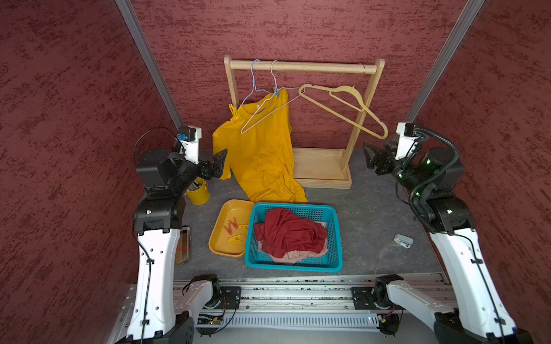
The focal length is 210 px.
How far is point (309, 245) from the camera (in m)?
0.808
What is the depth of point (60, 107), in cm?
52.7
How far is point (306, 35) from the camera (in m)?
0.787
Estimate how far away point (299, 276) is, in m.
0.812
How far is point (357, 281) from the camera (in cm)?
82.4
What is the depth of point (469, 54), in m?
0.753
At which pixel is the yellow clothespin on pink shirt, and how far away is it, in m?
(234, 238), 0.885 m
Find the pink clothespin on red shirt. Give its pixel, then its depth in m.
(235, 224), 0.924 m
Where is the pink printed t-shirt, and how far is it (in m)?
(294, 257), 0.803 m
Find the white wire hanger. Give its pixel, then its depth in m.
(242, 132), 0.781 m
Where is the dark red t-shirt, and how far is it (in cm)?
(282, 233), 76.5 cm
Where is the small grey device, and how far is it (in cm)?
(400, 239), 87.6 cm
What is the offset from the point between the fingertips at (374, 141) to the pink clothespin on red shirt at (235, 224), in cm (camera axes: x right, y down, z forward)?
-47.9, 32.4, 31.4
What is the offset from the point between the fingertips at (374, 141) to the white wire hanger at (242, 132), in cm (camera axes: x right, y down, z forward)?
-42.0, -5.8, 17.1
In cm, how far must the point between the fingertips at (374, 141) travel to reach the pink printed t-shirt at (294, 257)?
51.3
